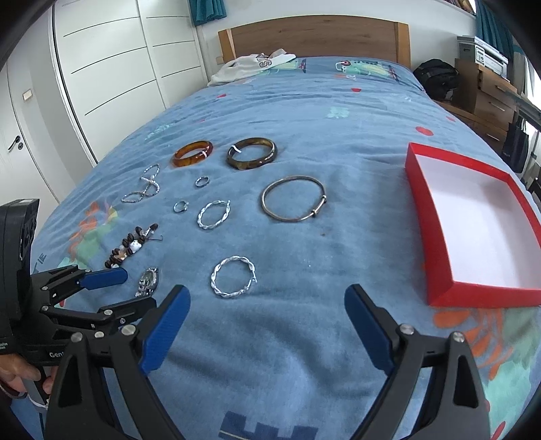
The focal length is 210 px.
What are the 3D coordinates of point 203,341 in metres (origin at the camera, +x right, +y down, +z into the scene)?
(-0.047, 0.084, 0.132)

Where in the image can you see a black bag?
(436, 76)

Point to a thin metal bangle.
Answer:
(293, 199)

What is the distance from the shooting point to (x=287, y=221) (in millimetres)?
193

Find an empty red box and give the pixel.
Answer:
(479,225)

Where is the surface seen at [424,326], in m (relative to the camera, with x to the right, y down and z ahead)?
(0.113, 0.070, 0.104)

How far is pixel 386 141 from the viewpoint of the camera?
278 millimetres

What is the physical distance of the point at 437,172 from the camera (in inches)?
8.21

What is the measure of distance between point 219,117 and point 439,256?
530mm

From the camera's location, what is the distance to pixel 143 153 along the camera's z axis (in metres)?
0.411

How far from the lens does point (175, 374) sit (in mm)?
116

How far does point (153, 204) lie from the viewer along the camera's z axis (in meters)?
0.261

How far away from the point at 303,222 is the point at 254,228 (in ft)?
0.150

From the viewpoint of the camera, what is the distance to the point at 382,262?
145 mm

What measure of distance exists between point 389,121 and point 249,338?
1.536ft

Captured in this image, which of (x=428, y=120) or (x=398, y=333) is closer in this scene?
(x=398, y=333)

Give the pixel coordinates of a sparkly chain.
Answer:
[145,186]

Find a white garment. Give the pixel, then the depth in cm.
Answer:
(250, 68), 105.5 cm

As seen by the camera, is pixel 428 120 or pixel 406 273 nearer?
pixel 406 273

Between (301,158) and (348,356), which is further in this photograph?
(301,158)

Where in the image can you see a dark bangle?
(252, 153)

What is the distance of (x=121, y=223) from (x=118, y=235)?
0.024m

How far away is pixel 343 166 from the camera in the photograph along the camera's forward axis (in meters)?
0.236
